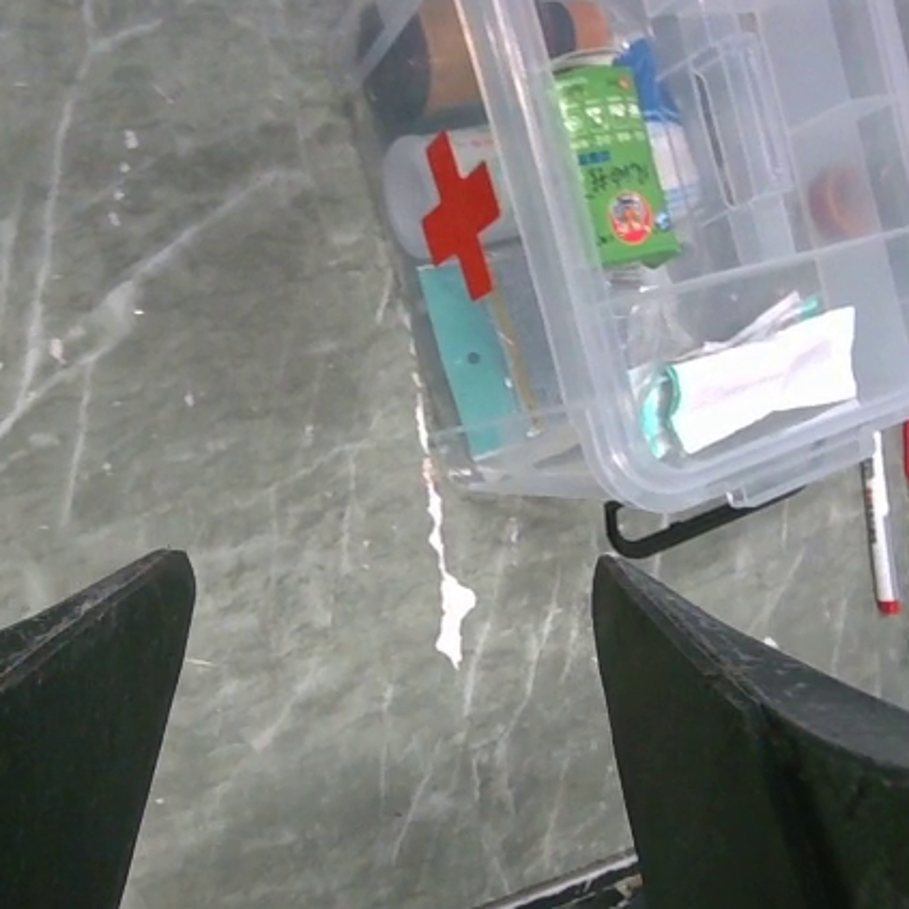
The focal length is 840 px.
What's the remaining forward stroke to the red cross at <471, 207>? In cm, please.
16.7

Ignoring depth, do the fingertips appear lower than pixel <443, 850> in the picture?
no

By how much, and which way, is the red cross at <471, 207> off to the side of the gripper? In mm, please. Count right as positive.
+13

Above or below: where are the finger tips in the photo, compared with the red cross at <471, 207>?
below

